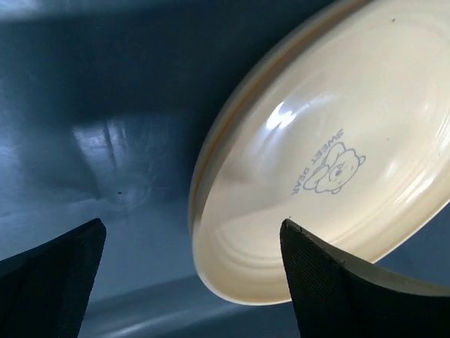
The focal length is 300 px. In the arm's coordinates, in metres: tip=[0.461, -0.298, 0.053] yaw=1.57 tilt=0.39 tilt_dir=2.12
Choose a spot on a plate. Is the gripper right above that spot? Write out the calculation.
Plate: pixel (330, 141)
Where the gripper would land: (173, 183)
Offset right in the image: about 0.085 m
Offset up in the image: about 0.023 m
Image right, in the arm's axes = (cos(yaw), sin(yaw)) = (cos(1.57), sin(1.57)) = (0.001, 1.000)
Image up, in the arm's axes = (-sin(yaw), cos(yaw)) = (-1.000, 0.001)
Move = offset right * image right + offset up * image up = 0.085 * (0.001, 1.000) + 0.023 * (-1.000, 0.001) = (-0.023, 0.085) m
New position = tip + move = (0.461, -0.298) + (-0.023, 0.085) = (0.438, -0.213) m
Distance to move = sqrt((-0.023)^2 + 0.085^2) = 0.088 m
Lined up (within 0.02 m)? 0.088 >= 0.02, so no
